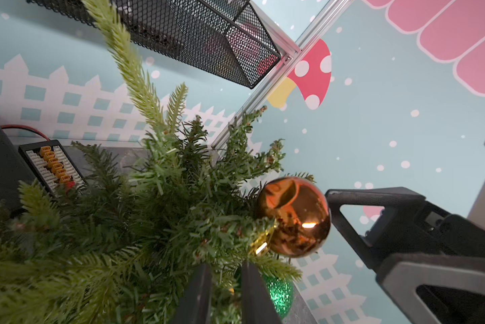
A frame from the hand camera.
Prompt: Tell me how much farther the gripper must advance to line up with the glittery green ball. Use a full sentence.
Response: Counting only the direction the gripper points, the glittery green ball is ahead of the jaw tips by 4.6 cm.

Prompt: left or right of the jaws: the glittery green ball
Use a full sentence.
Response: Measured against the claw, the glittery green ball lies right.

